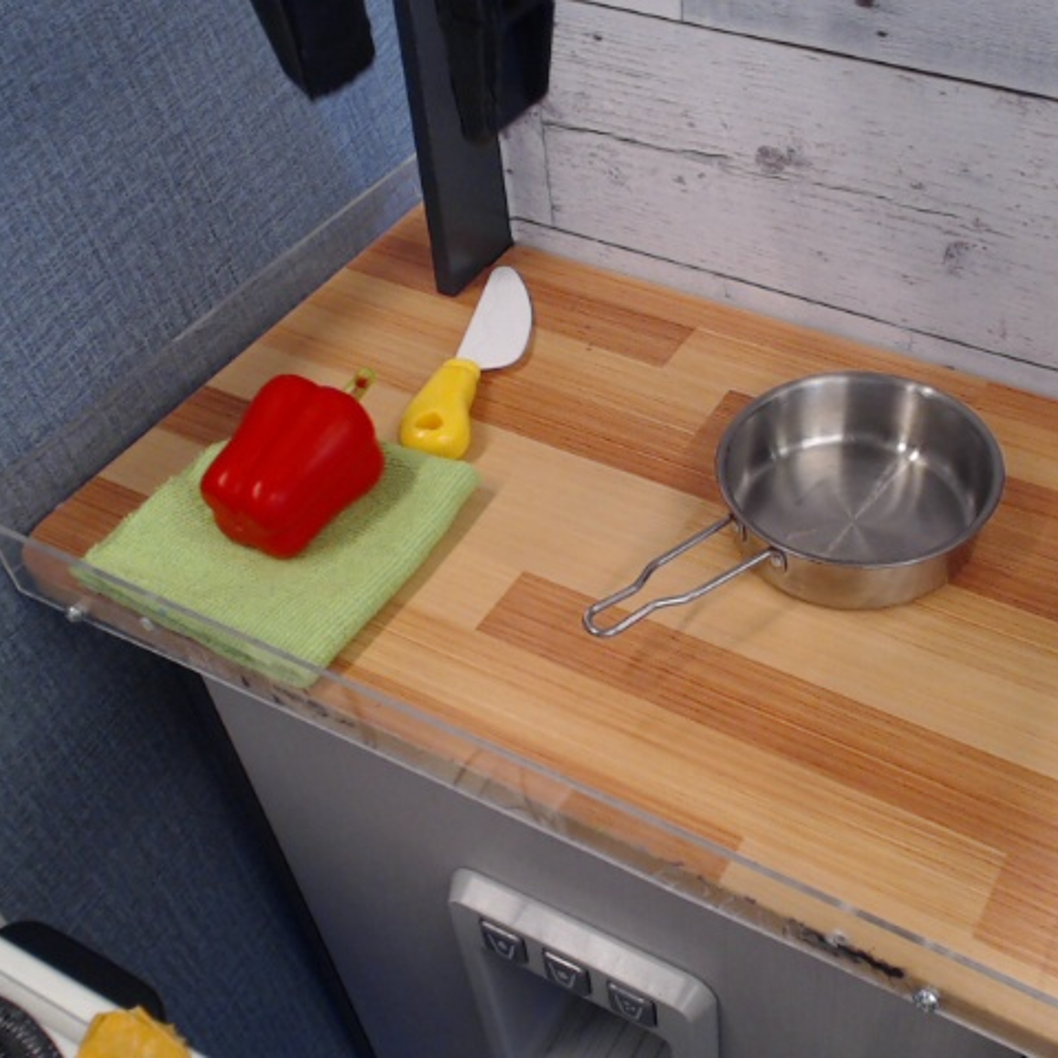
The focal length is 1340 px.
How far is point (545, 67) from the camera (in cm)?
33.3
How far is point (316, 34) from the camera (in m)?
0.346
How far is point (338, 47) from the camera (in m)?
0.354
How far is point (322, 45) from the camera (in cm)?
34.9
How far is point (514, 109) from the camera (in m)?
0.336
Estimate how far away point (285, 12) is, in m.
0.335
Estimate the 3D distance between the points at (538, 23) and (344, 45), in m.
0.064
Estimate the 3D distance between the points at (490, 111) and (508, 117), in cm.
1.3
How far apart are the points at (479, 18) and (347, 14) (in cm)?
7.1
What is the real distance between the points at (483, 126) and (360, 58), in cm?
6.2
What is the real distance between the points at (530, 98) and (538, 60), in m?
0.011
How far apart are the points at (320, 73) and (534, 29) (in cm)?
6.5
